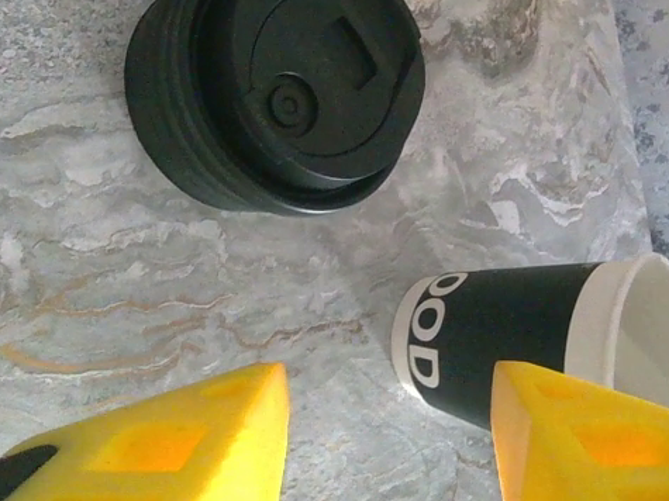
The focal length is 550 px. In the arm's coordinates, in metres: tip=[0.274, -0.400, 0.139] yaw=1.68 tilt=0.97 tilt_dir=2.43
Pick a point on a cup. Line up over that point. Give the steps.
Cup: pixel (610, 325)
Spot straight below the gripper: (115, 337)
Gap right in the picture ≈ 0.119 m
Gap up in the picture ≈ 0.002 m
Picture right, in the arm's axes = (cos(yaw), sin(yaw)) = (cos(1.68), sin(1.68)) = (-0.109, 0.994)
Picture up, in the arm's axes = (-sin(yaw), cos(yaw)) = (-0.994, -0.109)
Move = gap right * picture right + gap up * picture up = 0.119 * (-0.109, 0.994) + 0.002 * (-0.994, -0.109) = (-0.015, 0.118) m
New position = tip + move = (0.274, -0.400) + (-0.015, 0.118) = (0.259, -0.282) m
Distance to move = sqrt((-0.015)^2 + 0.118^2) = 0.119 m
Lined up before moving (within 0.02 m)? 0.119 >= 0.02, so no
